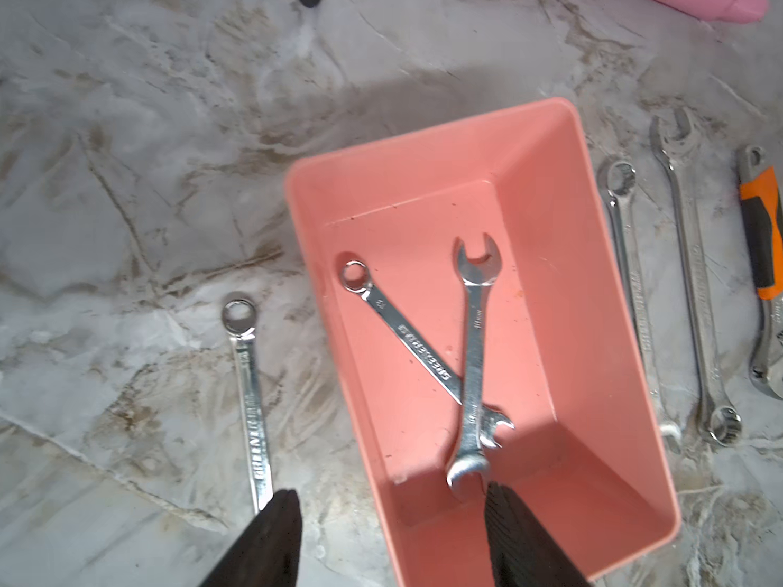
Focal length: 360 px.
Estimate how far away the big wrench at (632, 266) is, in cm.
26.8
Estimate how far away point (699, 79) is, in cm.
29.6
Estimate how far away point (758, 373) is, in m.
0.304
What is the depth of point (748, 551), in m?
0.308
